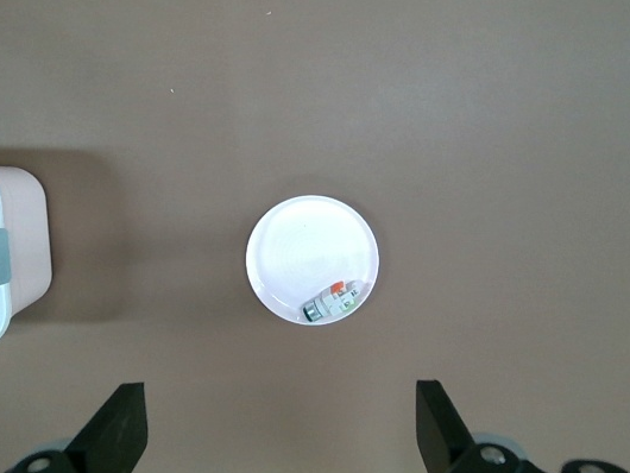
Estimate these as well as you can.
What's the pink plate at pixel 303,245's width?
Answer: approximately 19 cm
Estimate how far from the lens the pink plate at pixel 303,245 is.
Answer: approximately 65 cm
